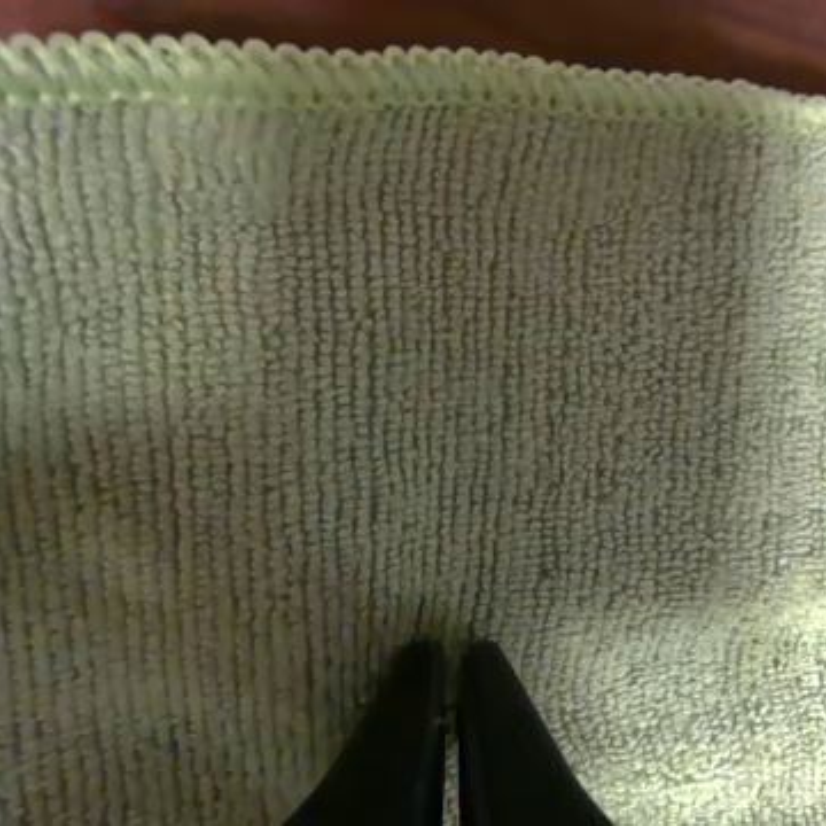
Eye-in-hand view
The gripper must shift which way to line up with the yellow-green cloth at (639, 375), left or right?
Right

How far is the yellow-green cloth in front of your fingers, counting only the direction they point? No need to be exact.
Approximately 22 millimeters

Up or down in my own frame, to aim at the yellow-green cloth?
Up

